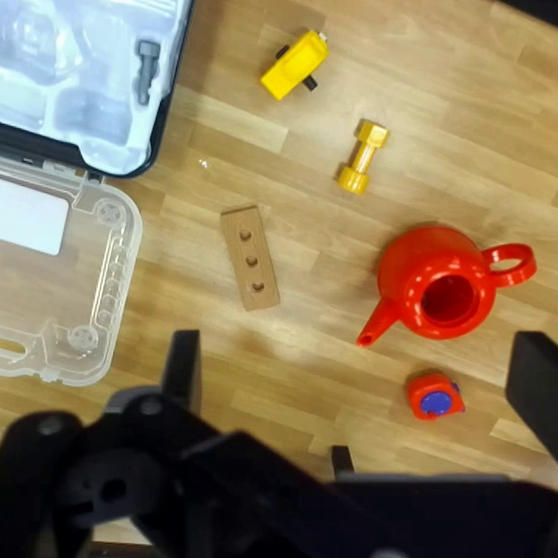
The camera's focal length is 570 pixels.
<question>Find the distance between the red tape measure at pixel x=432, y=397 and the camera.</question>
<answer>24.9 in</answer>
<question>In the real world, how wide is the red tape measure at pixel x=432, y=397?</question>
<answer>2.2 in</answer>
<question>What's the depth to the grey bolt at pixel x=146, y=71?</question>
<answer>20.0 in</answer>
